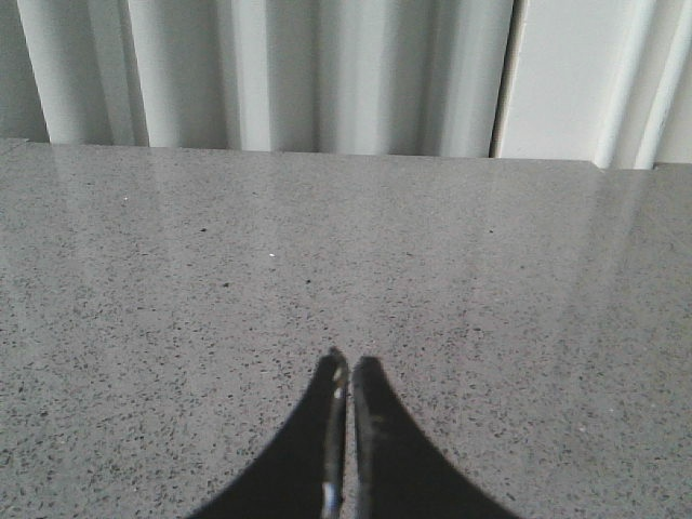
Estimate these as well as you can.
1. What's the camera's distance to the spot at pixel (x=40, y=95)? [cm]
62.9 centimeters.
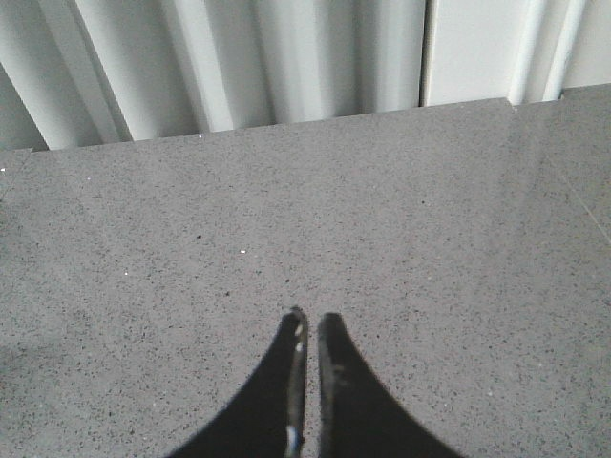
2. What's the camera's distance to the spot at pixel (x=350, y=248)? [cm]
48.4 centimeters.
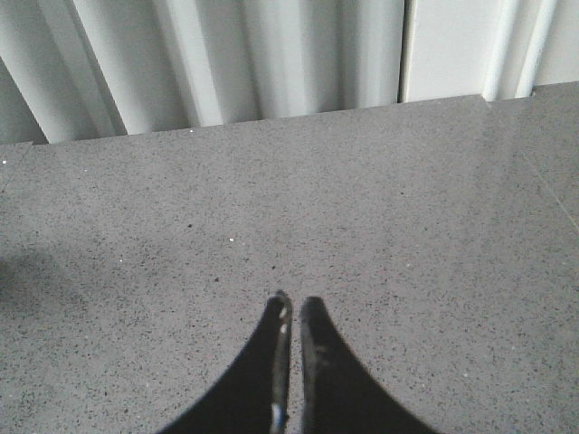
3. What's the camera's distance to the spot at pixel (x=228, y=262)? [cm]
47.3 centimeters.
